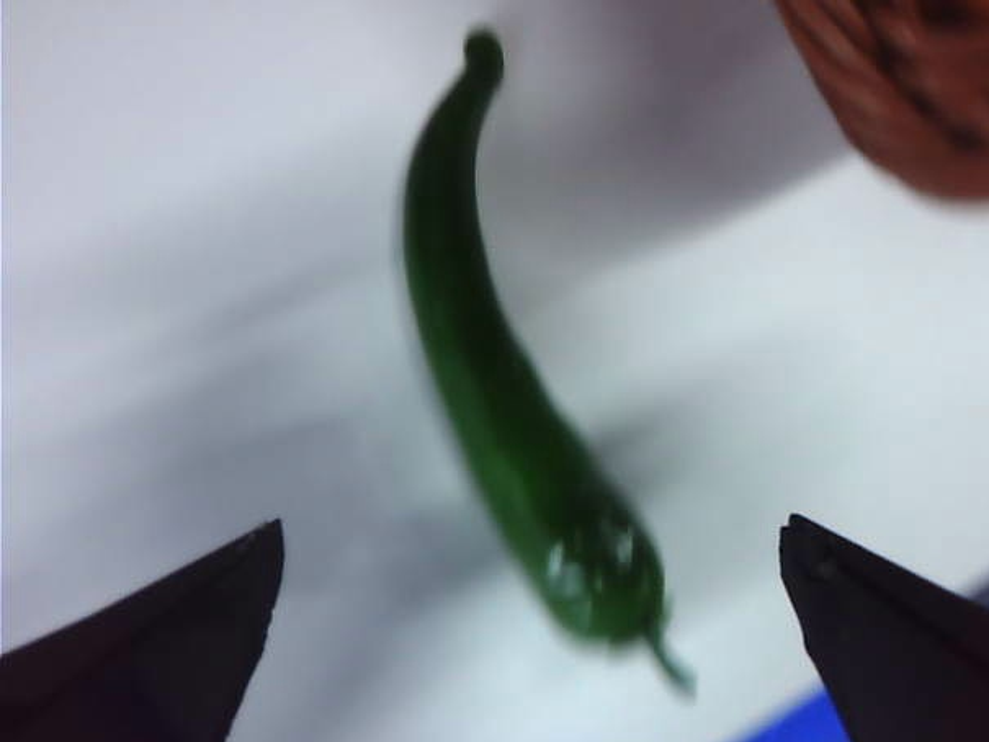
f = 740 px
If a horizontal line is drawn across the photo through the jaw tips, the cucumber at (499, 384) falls above it.
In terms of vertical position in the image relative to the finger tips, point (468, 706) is further down.
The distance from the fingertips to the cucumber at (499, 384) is 0.049 metres.
